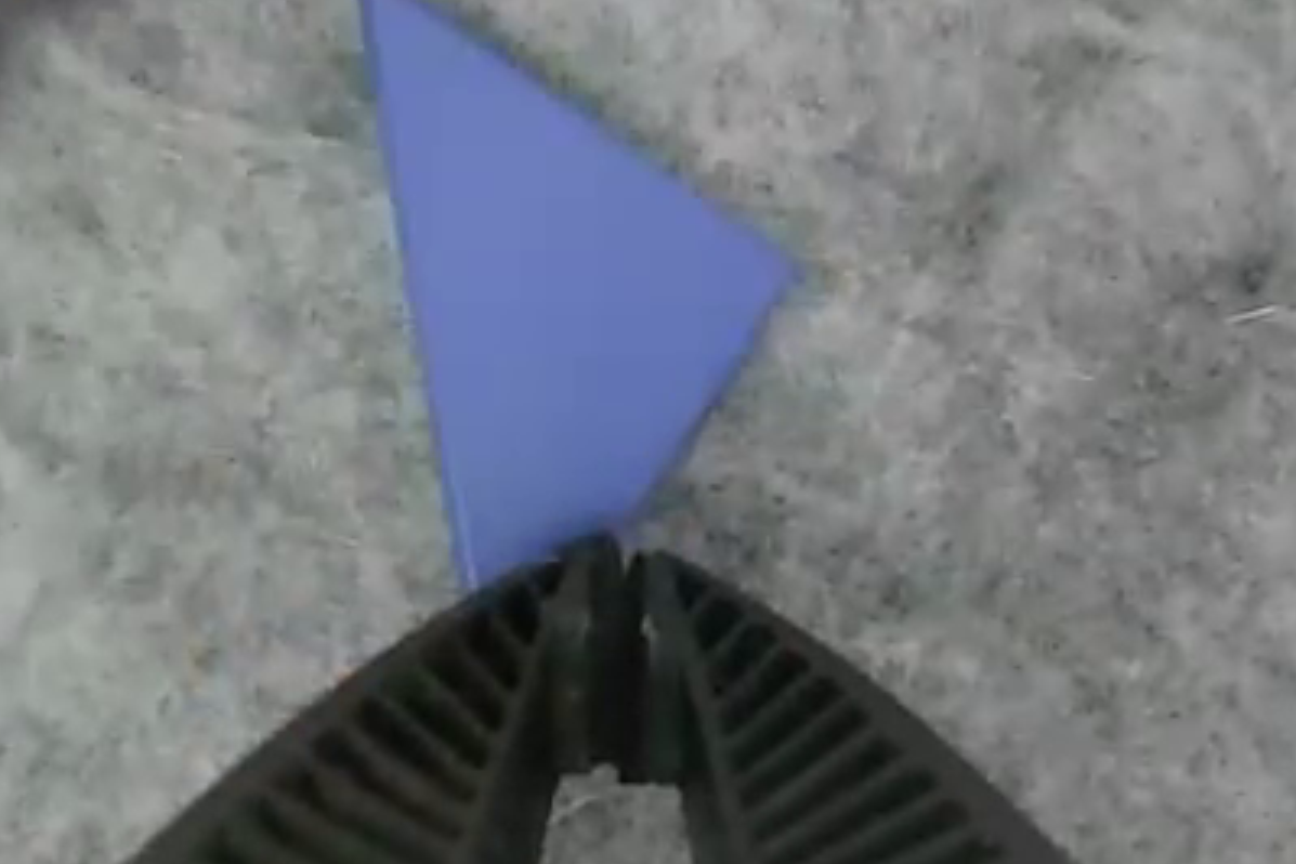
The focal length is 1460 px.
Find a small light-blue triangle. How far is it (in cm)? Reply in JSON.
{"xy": [589, 297], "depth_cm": 13.1}
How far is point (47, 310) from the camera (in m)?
0.13
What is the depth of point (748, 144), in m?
0.14
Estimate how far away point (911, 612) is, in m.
0.14
